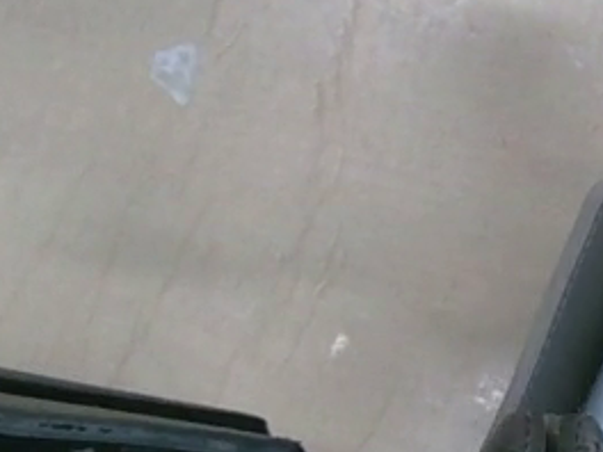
Looking at the spot at 558,400 and the spot at 181,163, what sits nearer the lens is the spot at 558,400.
For the spot at 206,231 versus the spot at 467,133, closer to the camera is the spot at 467,133.
Seen from the camera, the spot at 234,135 lies at a depth of 29.5 centimetres.
Relative to the camera, the spot at 309,188 sits at a depth of 28.4 centimetres.
The spot at 211,268 has a depth from the camera of 30.3 centimetres.
The 3D distance between the spot at 309,188 and the spot at 234,135 comes to 2.7 centimetres.
